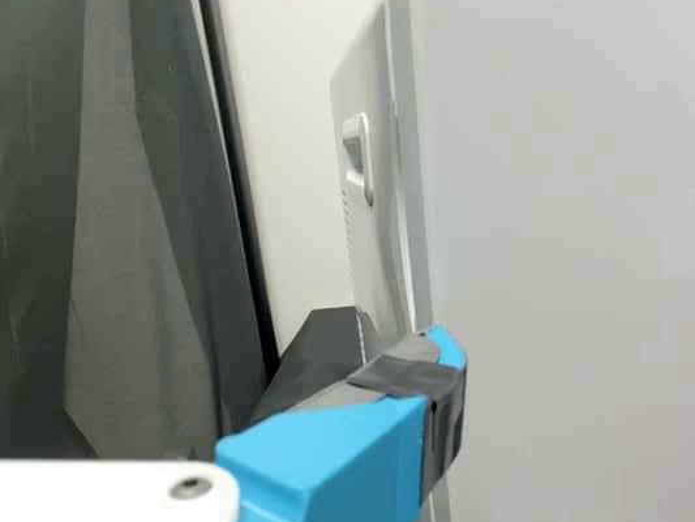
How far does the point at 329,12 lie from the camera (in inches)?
24.94

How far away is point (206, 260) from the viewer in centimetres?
62.6

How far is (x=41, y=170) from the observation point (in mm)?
519

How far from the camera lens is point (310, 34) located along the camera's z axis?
0.64 m

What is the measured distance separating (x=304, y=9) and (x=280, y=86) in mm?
82

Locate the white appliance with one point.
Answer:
(600, 227)

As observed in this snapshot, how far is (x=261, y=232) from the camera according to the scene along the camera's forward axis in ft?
2.25

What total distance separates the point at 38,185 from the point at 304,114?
0.904 ft

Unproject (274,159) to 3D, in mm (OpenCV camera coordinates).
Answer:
(-82, -114, 667)

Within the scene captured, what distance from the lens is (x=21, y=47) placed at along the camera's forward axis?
503 millimetres

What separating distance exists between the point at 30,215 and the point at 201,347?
20.5cm

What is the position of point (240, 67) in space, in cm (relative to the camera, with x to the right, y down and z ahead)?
(-11.6, -21.0, 64.9)

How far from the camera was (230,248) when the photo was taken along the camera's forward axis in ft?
2.12

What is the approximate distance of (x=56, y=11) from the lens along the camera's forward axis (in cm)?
51.6

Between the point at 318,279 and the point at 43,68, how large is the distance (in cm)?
34.3
